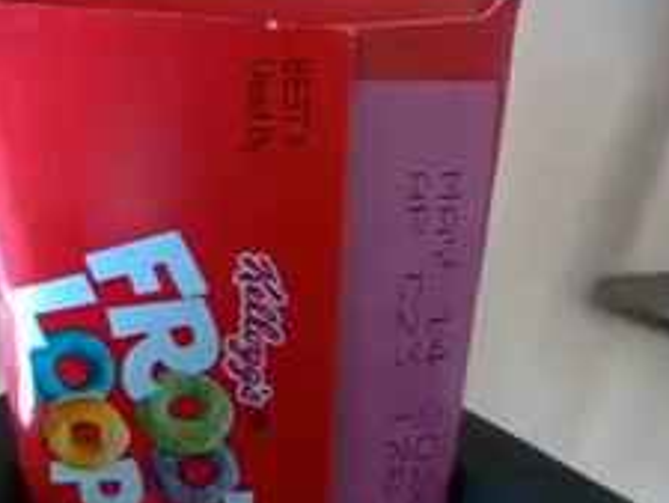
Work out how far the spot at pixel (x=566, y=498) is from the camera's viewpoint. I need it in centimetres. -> about 8.2 centimetres
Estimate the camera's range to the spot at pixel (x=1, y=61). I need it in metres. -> about 0.070 metres
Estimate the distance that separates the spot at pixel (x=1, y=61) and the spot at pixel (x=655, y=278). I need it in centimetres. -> about 27.0 centimetres
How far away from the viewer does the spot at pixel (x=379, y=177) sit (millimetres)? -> about 76 millimetres
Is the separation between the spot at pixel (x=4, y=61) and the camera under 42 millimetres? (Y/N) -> N
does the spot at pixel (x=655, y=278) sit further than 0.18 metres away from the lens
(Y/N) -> Y
